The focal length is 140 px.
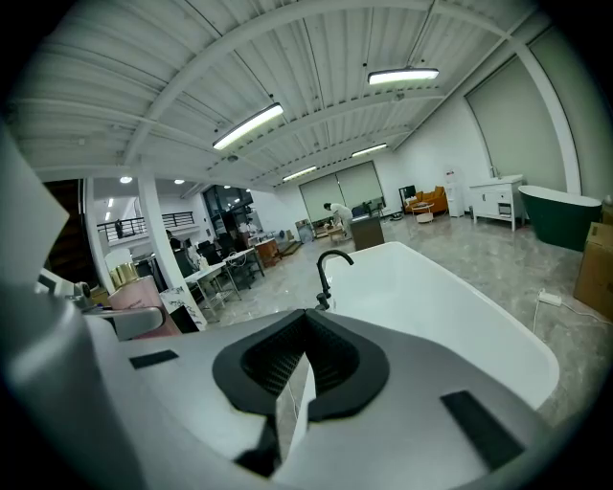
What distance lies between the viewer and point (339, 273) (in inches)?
54.82

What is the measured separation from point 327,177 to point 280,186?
1845 millimetres

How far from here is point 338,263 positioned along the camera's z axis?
4.676ft

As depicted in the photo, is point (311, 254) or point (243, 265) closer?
point (243, 265)

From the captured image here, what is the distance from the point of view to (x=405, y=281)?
3.548ft

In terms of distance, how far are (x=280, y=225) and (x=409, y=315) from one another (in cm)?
539.5

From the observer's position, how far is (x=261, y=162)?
3697mm

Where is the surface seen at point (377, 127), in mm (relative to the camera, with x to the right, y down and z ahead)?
(2064, -3396, 3357)

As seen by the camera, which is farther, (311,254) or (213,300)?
(311,254)

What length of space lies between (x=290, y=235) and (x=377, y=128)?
4826mm

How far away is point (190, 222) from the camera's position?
19.986ft

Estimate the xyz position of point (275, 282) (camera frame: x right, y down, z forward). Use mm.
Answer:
(-683, 847, 2943)

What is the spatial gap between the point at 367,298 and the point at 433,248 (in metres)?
1.71

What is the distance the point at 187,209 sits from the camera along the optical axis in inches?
237.41

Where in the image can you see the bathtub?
[450,307]

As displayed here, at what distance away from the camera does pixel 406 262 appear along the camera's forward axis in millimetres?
1054

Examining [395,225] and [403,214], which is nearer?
[395,225]

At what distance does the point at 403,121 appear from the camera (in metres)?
3.04
